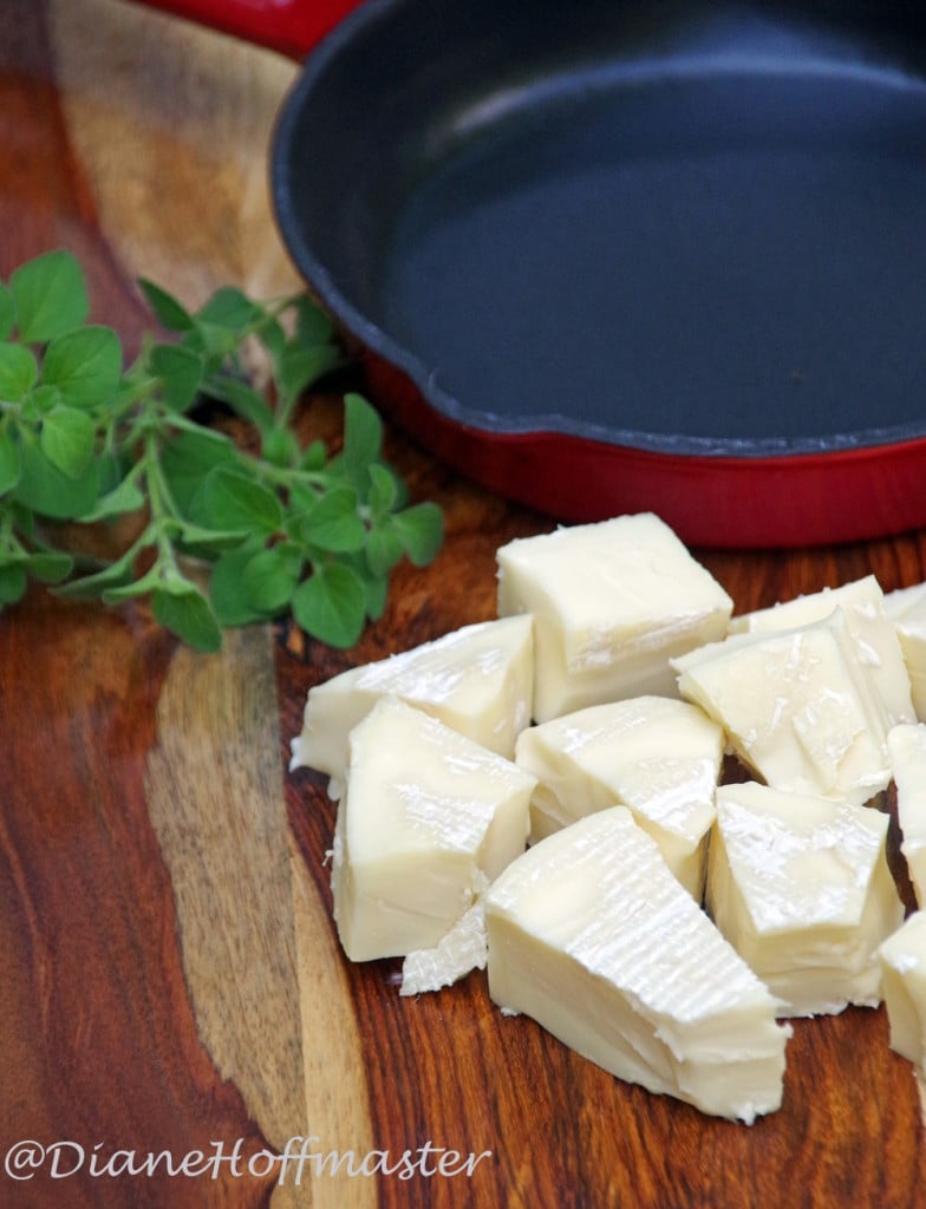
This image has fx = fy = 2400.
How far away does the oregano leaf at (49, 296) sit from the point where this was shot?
348 mm
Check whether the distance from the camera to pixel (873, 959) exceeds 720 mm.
nope
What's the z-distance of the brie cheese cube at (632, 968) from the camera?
300 mm
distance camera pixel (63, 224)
435 mm
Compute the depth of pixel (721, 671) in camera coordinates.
327 mm
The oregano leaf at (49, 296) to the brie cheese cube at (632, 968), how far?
131 mm
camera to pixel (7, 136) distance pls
453 mm
